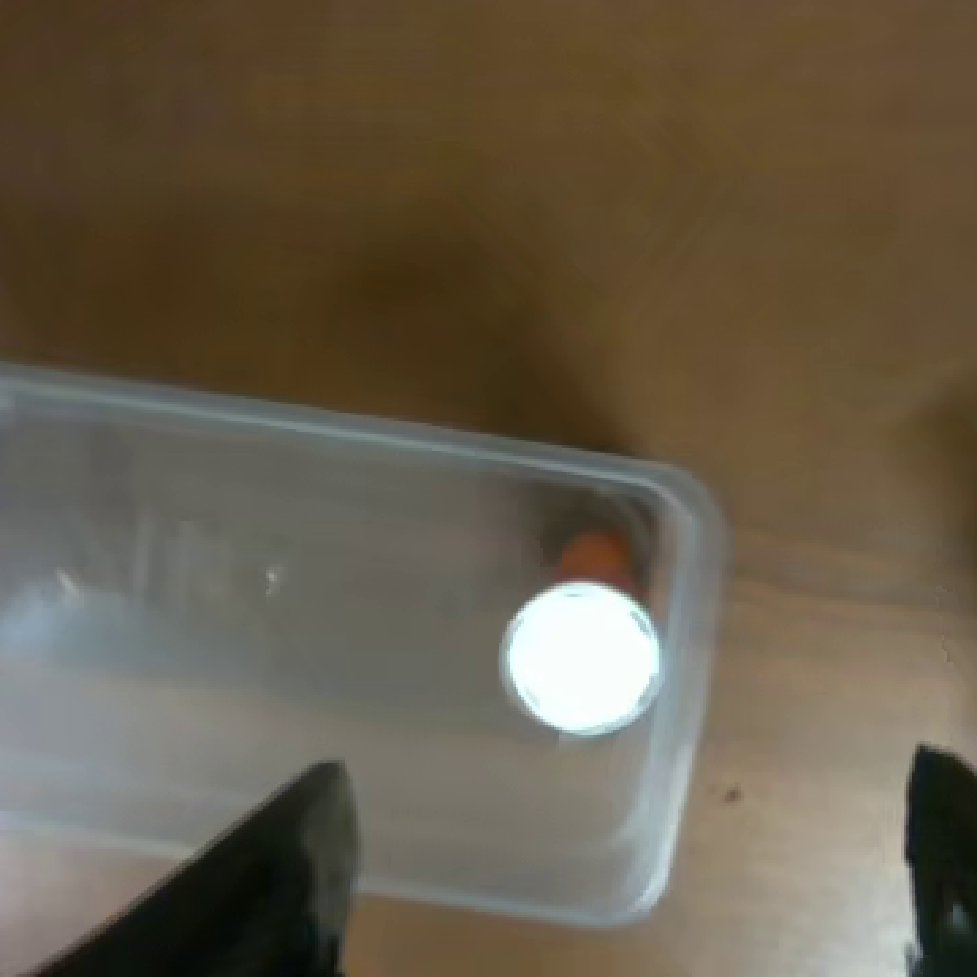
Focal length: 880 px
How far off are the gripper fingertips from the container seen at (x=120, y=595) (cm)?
32.5 centimeters

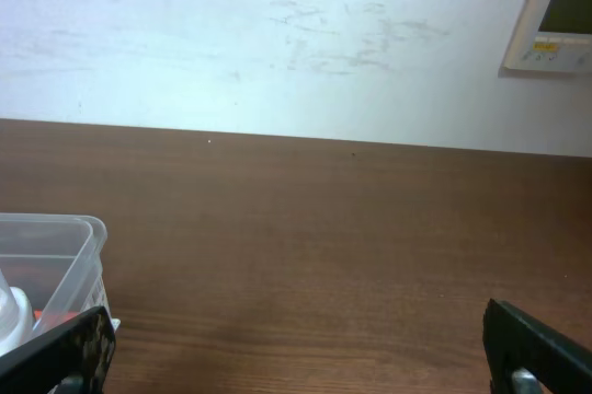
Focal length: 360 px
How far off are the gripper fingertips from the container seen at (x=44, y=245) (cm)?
22.6 centimeters

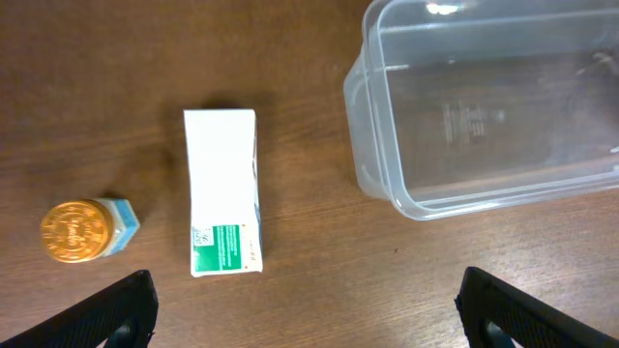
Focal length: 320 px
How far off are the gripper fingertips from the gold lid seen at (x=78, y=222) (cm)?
17.2 centimeters

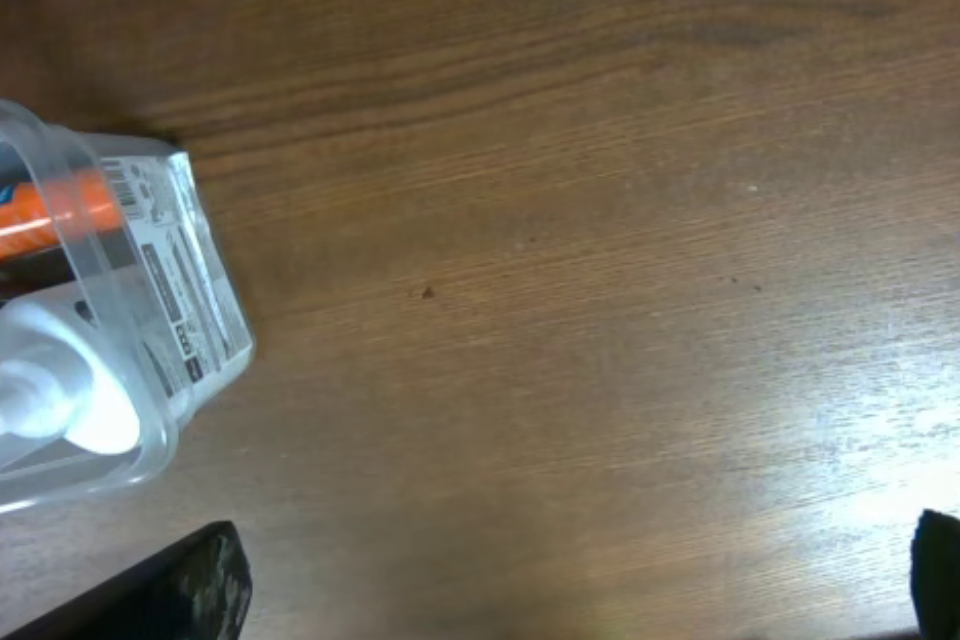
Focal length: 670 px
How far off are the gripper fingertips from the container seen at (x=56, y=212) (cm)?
20.2 centimeters

